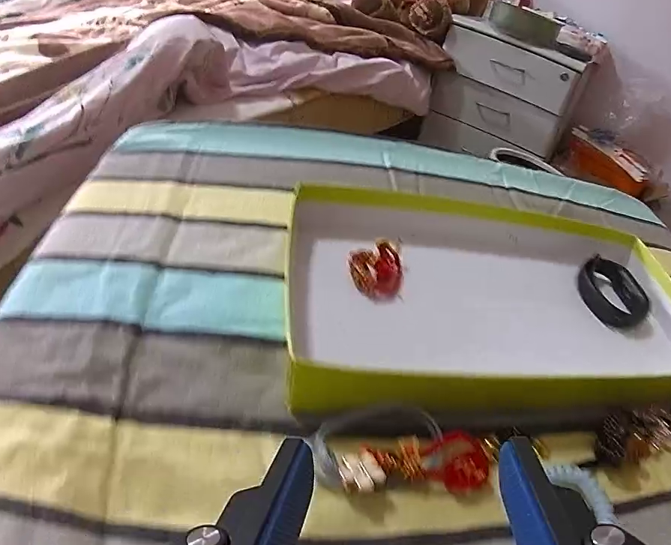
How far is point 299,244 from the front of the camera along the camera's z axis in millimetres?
294

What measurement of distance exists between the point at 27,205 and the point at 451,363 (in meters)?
0.557

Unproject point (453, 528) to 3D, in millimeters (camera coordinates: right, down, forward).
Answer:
(46, 105, 163)

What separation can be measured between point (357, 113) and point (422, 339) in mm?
944

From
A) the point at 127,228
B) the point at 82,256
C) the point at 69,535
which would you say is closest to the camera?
the point at 69,535

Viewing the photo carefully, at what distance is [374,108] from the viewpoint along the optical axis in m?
1.122

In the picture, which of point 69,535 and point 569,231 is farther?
point 569,231

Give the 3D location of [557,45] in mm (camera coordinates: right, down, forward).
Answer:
(584, -661, 1071)

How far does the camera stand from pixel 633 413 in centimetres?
21.4

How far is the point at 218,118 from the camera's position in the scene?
76.3 cm

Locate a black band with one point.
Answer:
(613, 292)

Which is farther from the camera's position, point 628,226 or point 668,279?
point 628,226

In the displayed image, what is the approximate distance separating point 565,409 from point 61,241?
0.323m

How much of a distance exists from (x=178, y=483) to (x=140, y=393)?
0.048 m

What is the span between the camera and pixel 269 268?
0.275 meters

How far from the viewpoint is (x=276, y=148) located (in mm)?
399

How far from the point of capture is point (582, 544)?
0.202ft

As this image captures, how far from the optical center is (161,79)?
2.010ft
